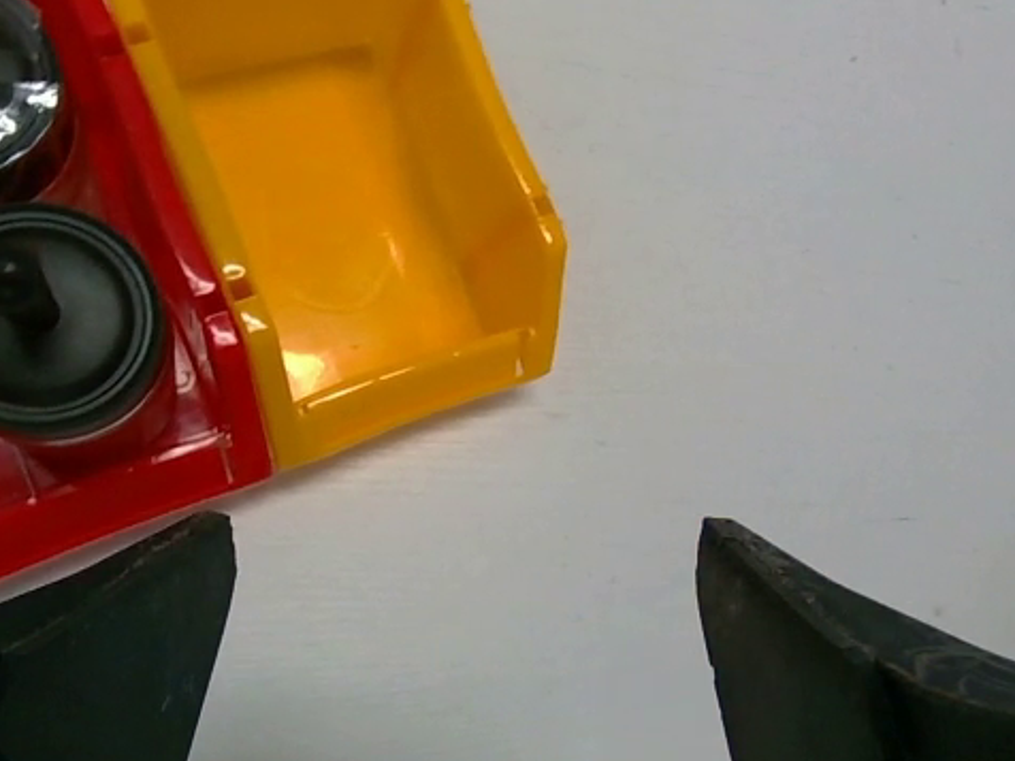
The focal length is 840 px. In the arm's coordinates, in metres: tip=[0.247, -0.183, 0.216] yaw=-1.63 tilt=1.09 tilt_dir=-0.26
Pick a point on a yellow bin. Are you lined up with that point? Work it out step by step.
Yellow bin: pixel (376, 218)
Spot straight below the gripper: (300, 560)
Offset right in the image ≈ 0.024 m
Offset up in the image ≈ 0.147 m
Image right, in the arm's axes = (cos(yaw), sin(yaw)) = (cos(-1.63), sin(-1.63)) = (-0.059, -0.998)
Image up, in the arm's axes = (-sin(yaw), cos(yaw)) = (0.998, -0.059)
Move = offset right × image right + offset up × image up = 0.024 × (-0.059, -0.998) + 0.147 × (0.998, -0.059) = (0.145, -0.033) m
Goal = tip + move = (0.247, -0.183) + (0.145, -0.033) = (0.392, -0.216) m
Length of the move = √(0.145² + (-0.033)²) = 0.149 m
Lined up (within 0.02 m)? 0.149 ≥ 0.02, so no
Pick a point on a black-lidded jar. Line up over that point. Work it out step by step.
Black-lidded jar: pixel (35, 318)
Spot straight below the gripper: (300, 560)
Offset right in the image ≈ -0.083 m
Offset up in the image ≈ 0.052 m
Image right, in the arm's axes = (cos(yaw), sin(yaw)) = (cos(-1.63), sin(-1.63)) = (-0.059, -0.998)
Image up, in the arm's axes = (-sin(yaw), cos(yaw)) = (0.998, -0.059)
Move = offset right × image right + offset up × image up = -0.083 × (-0.059, -0.998) + 0.052 × (0.998, -0.059) = (0.057, 0.080) m
Goal = tip + move = (0.247, -0.183) + (0.057, 0.080) = (0.304, -0.103) m
Length of the move = √(0.057² + 0.080²) = 0.098 m
Lined up already (within 0.02 m)? 0.098 ≥ 0.02, so no
